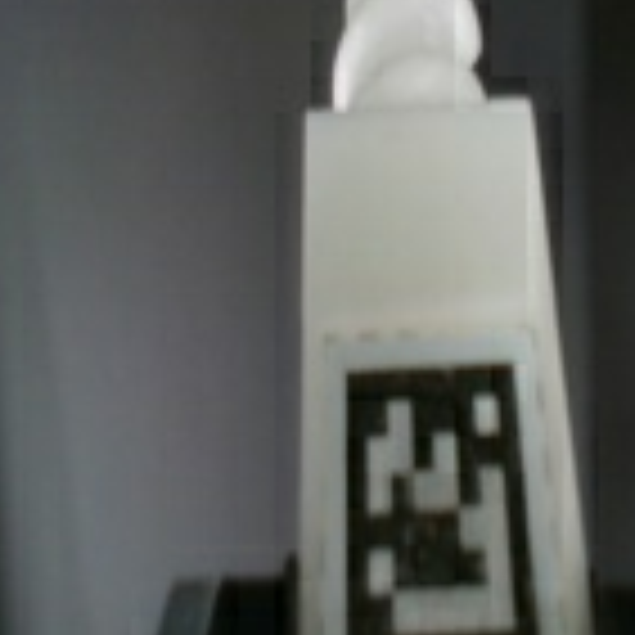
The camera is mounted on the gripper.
Of the point at [484, 11] and the point at [267, 551], the shallower in depth is the point at [484, 11].
As far as I can tell, the point at [47, 29] is 7 inches from the camera.
The point at [416, 583] appears at a camera distance of 3 inches.
The point at [29, 200] appears at a camera distance of 7 inches.
The direct distance between the point at [484, 11] and the point at [29, 200] works out to 4 inches.
Measured from the camera, the point at [150, 470] is 7 inches away.
In camera coordinates, the point at [119, 569] has a depth of 8 inches.
